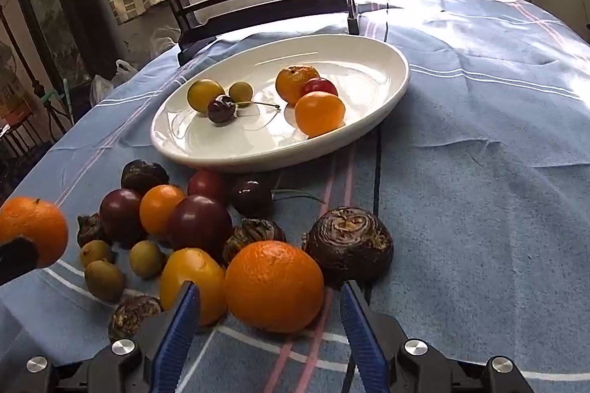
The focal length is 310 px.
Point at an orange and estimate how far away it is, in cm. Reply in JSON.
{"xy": [273, 283], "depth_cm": 12.1}
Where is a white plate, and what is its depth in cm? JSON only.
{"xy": [368, 71], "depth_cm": 28.4}
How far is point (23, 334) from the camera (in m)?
0.156
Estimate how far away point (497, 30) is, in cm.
33.8
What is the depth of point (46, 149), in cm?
234.9
